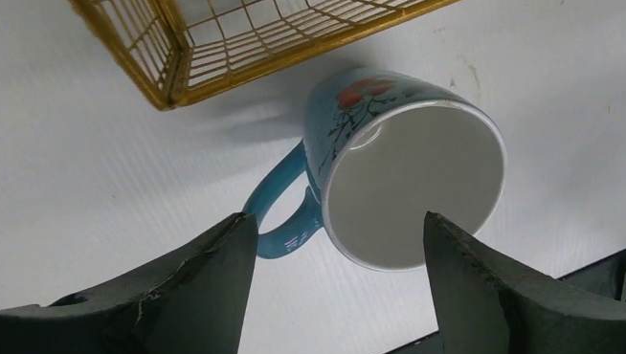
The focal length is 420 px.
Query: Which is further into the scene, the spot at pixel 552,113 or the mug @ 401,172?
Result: spot at pixel 552,113
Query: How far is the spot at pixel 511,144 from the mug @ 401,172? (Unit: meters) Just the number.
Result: 0.142
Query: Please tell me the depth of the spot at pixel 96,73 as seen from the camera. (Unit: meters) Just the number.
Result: 0.217
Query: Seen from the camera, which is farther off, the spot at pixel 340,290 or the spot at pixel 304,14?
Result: spot at pixel 340,290
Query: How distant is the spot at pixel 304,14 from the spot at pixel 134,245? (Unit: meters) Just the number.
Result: 0.175
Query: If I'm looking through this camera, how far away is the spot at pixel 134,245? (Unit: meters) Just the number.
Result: 0.269
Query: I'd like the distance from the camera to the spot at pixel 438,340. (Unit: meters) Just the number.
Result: 0.388
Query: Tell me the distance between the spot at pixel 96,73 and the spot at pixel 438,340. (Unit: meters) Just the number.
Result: 0.354
